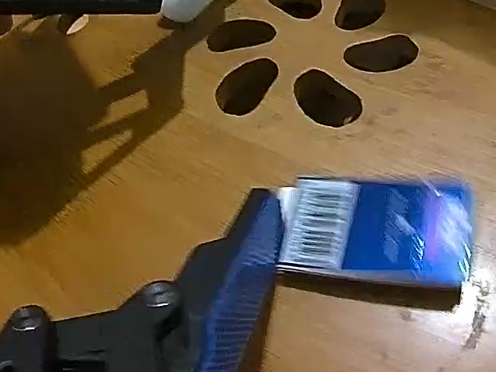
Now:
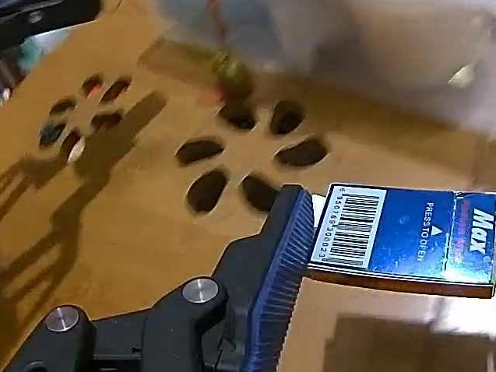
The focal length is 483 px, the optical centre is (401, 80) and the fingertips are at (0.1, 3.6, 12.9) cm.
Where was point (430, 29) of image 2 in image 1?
out of view
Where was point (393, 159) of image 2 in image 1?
out of view
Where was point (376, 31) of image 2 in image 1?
out of view
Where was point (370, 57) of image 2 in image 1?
out of view
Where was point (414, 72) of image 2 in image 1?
out of view
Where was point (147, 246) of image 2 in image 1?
[157, 150]
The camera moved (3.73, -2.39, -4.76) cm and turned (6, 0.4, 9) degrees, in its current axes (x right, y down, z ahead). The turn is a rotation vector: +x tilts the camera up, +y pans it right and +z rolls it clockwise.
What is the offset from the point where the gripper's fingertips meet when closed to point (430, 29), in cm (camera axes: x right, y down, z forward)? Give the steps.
Match in image 1: out of view, so can't triangulate
Depth ≈ 18.4 cm
Right of the camera = (x − centre x) × depth ÷ focal length = (430 − 401) × 18.4 ÷ 483 = 1.1 cm
Down from the camera = (y − centre y) × depth ÷ focal length = (29 − 80) × 18.4 ÷ 483 = -1.9 cm
From the fingertips = (right, down, depth) − fingertips = (1.1, -1.9, 18.4) − (0.1, 3.6, 12.9) = (1.0, -5.5, 5.5) cm
Between the fingers? no
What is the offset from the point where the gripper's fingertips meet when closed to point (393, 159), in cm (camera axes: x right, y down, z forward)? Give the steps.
Match in image 1: out of view, so can't triangulate
Depth ≈ 20.9 cm
Right of the camera = (x − centre x) × depth ÷ focal length = (393 − 401) × 20.9 ÷ 483 = -0.3 cm
Down from the camera = (y − centre y) × depth ÷ focal length = (159 − 80) × 20.9 ÷ 483 = 3.4 cm
From the fingertips = (right, down, depth) − fingertips = (-0.3, 3.4, 20.9) − (0.1, 3.6, 12.9) = (-0.4, -0.2, 8.0) cm
Between the fingers? no
